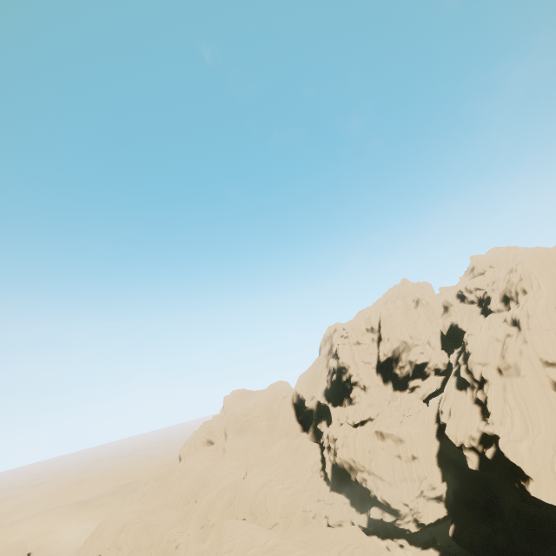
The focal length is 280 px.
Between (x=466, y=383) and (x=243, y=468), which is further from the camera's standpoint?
(x=243, y=468)

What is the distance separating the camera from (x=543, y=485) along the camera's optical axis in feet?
96.9

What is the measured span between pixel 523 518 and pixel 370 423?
23608 mm

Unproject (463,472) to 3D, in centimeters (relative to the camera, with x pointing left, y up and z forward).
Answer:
(-2838, -2971, 4253)

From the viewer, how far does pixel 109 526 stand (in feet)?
176

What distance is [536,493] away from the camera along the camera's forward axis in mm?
29094

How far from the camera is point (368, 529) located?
49.0 m

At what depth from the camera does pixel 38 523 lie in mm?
73625

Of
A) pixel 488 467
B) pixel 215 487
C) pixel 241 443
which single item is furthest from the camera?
pixel 241 443

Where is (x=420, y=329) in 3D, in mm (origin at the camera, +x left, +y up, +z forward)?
(-31294, -11319, 60875)

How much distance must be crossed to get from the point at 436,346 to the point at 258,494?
50.4 meters

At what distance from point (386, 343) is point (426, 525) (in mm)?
28782

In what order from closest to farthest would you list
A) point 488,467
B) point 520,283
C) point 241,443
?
point 488,467 → point 520,283 → point 241,443

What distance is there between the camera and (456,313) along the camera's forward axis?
2431 inches

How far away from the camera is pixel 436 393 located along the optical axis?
61406 mm

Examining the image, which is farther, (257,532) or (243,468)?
(243,468)

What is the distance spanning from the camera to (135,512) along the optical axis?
55.7 meters

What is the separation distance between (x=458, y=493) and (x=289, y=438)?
44496 millimetres

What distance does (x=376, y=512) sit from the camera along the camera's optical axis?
47.6 metres

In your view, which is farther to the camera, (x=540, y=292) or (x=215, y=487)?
(x=215, y=487)

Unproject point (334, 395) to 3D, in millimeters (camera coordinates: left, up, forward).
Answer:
(-12985, -26862, 63438)

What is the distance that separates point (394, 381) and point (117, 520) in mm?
62042

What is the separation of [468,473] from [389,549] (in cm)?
1912
